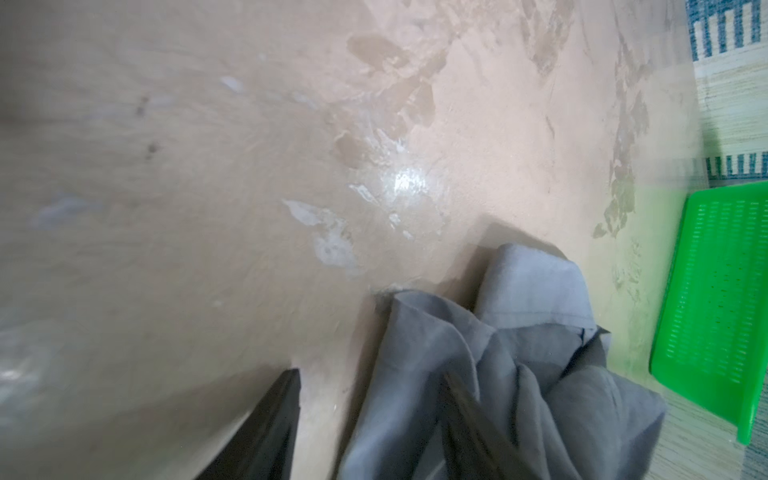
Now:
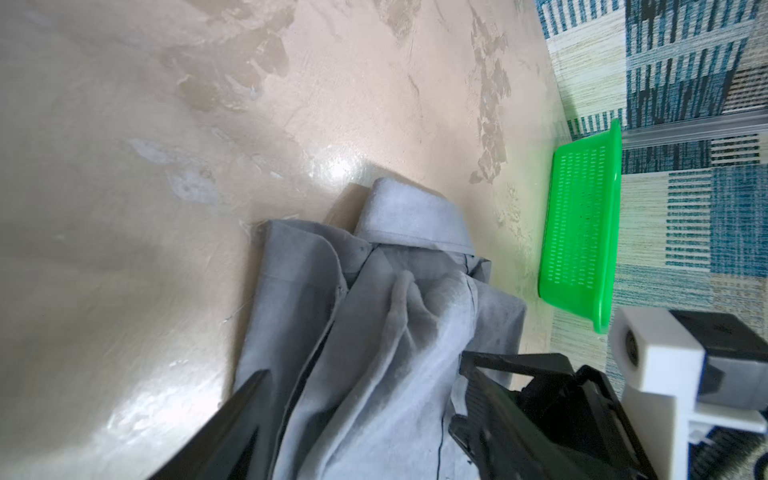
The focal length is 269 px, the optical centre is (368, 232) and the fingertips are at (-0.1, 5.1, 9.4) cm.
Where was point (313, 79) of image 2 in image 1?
[454, 127]
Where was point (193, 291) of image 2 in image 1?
[318, 359]
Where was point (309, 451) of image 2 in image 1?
out of view
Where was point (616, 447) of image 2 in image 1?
out of view
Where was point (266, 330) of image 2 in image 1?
[378, 427]
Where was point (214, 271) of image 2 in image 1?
[339, 339]
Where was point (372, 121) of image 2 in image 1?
[504, 170]
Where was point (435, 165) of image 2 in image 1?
[560, 218]
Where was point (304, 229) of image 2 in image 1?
[434, 313]
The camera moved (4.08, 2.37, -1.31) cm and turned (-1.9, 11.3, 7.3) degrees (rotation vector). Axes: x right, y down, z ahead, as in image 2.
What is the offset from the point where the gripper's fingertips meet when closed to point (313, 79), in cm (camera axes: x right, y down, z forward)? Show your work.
Match in image 1: (454, 127)
Lens distortion: small
Corrected for the turn = (454, 127) rotated by (1.9, -11.3, -7.3) degrees = (385, 114)
Parallax in x = 385 - 313 = 72 px
Pixels from centre = 385 - 368 = 17 px
Depth = (focal length * move right - pixels from centre * move ahead) / parallax = (269 * 4.08 - 17 * (-1.31)) / 72 = (1097.52 - (-22.27)) / 72 = 1119.79 / 72 = 15.6 cm
Right of the camera ~ -3.2 cm
Down from the camera ~ -8.3 cm
From the fingertips = (right, down, depth) - fingertips = (-3.2, -8.3, 15.6) - (-0.1, 5.1, 9.4) = (-3.1, -13.4, 6.2) cm
Between the fingers? no
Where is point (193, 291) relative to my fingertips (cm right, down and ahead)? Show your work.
Match in image 1: (318, 359)
Lens distortion: small
Corrected for the turn = (318, 359) rotated by (1.9, -11.3, -7.3) degrees = (279, 363)
Parallax in x = 279 - 193 = 86 px
Pixels from centre = 279 - 368 = -89 px
Depth = (focal length * move right - pixels from centre * move ahead) / parallax = (269 * 4.08 - (-89) * (-1.31)) / 86 = (1097.52 - 116.59) / 86 = 980.93 / 86 = 11.4 cm
Right of the camera ~ -7.4 cm
Down from the camera ~ 2.3 cm
From the fingertips = (right, down, depth) - fingertips = (-7.4, 2.3, 11.4) - (-0.1, 5.1, 9.4) = (-7.3, -2.8, 2.0) cm
Between the fingers? no
